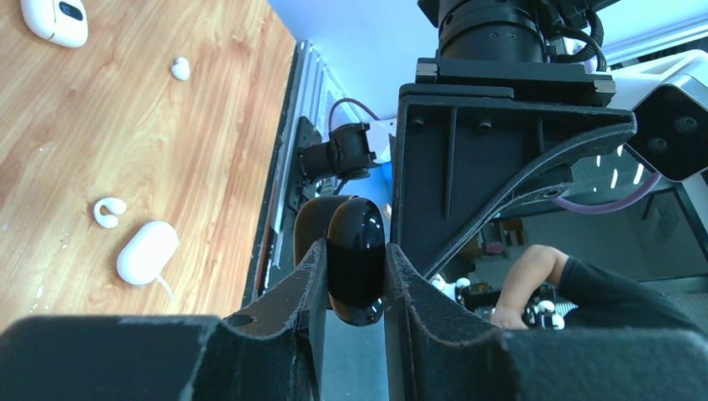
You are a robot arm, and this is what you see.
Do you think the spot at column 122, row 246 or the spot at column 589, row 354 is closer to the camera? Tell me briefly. the spot at column 589, row 354
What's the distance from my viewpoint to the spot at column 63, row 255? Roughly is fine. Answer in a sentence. It's 30 centimeters away.
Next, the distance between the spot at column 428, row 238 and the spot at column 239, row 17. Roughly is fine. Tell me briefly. Around 58 centimeters.
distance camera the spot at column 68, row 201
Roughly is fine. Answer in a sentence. I'd estimate 31 centimeters.
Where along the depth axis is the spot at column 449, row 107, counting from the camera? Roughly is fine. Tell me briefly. Around 16 centimeters.
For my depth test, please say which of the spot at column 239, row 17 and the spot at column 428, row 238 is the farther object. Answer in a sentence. The spot at column 239, row 17 sits farther back.
